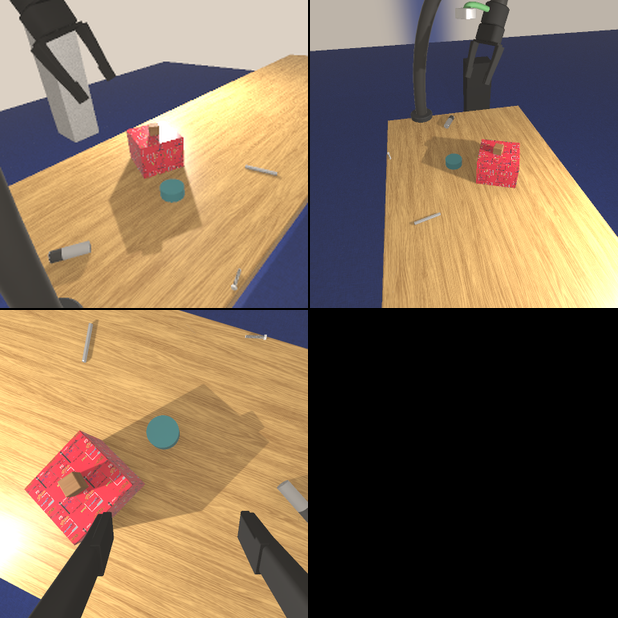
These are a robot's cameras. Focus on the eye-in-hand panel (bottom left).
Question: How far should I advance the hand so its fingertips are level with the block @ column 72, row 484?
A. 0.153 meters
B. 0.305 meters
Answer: A. 0.153 meters

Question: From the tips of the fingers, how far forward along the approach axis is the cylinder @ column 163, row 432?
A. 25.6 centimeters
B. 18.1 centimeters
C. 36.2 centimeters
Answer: A. 25.6 centimeters

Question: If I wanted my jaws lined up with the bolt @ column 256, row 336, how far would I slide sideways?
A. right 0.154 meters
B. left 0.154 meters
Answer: A. right 0.154 meters

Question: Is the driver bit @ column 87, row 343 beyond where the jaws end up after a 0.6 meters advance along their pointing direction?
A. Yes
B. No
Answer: B. No

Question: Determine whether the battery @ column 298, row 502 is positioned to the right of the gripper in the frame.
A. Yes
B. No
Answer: A. Yes

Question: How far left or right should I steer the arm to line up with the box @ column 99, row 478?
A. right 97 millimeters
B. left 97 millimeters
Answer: B. left 97 millimeters

